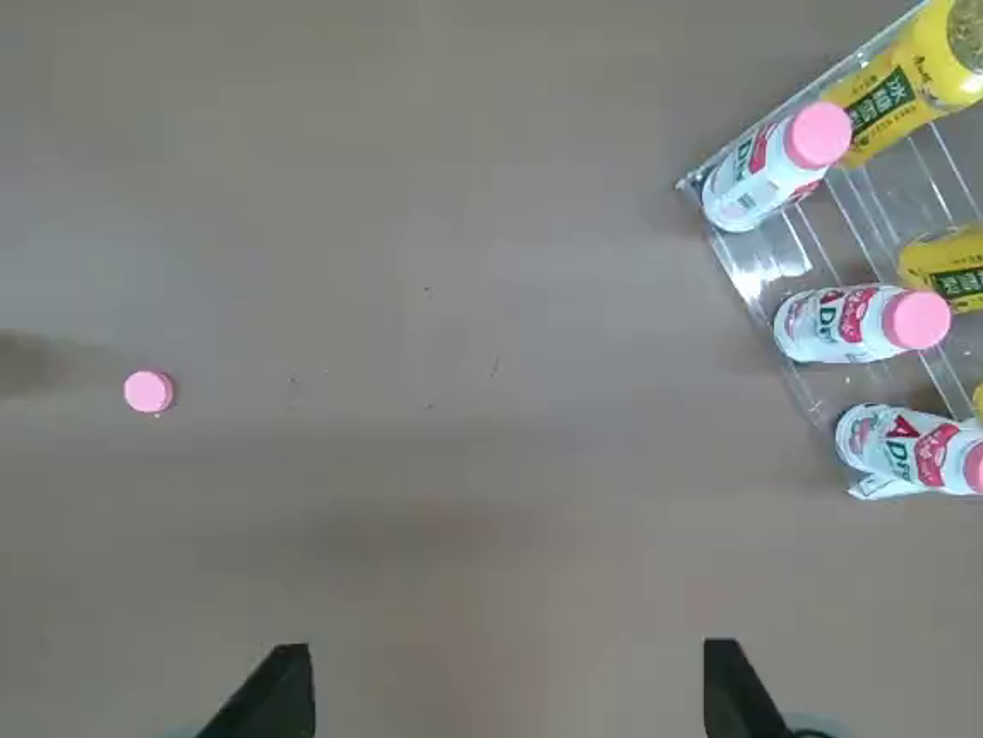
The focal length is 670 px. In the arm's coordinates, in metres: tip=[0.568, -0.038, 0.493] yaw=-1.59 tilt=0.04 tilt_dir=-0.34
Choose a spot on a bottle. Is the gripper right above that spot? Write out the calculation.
Bottle: at (778, 163)
Where the gripper would land: (537, 429)
Error right in the picture: about 0.169 m
Error up in the picture: about 0.199 m
Picture right, in the arm's axes = (cos(yaw), sin(yaw)) = (cos(-1.59), sin(-1.59)) = (-0.019, -1.000)
Picture up, in the arm's axes = (-sin(yaw), cos(yaw)) = (1.000, -0.019)
Move = error right * picture right + error up * picture up = 0.169 * (-0.019, -1.000) + 0.199 * (1.000, -0.019) = (0.196, -0.173) m
Target = tip + move = (0.568, -0.038) + (0.196, -0.173) = (0.764, -0.211) m
Distance to move = sqrt(0.196^2 + (-0.173)^2) = 0.261 m
Lined up (within 0.02 m)? 0.261 >= 0.02, so no
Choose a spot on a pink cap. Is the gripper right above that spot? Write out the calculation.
Pink cap: at (819, 132)
Where the gripper would land: (537, 429)
Error right in the picture: about 0.186 m
Error up in the picture: about 0.211 m
Picture right, in the arm's axes = (cos(yaw), sin(yaw)) = (cos(-1.59), sin(-1.59)) = (-0.019, -1.000)
Picture up, in the arm's axes = (-sin(yaw), cos(yaw)) = (1.000, -0.019)
Move = error right * picture right + error up * picture up = 0.186 * (-0.019, -1.000) + 0.211 * (1.000, -0.019) = (0.207, -0.190) m
Target = tip + move = (0.568, -0.038) + (0.207, -0.190) = (0.775, -0.228) m
Distance to move = sqrt(0.207^2 + (-0.190)^2) = 0.281 m
Lined up (within 0.02 m)? 0.281 >= 0.02, so no
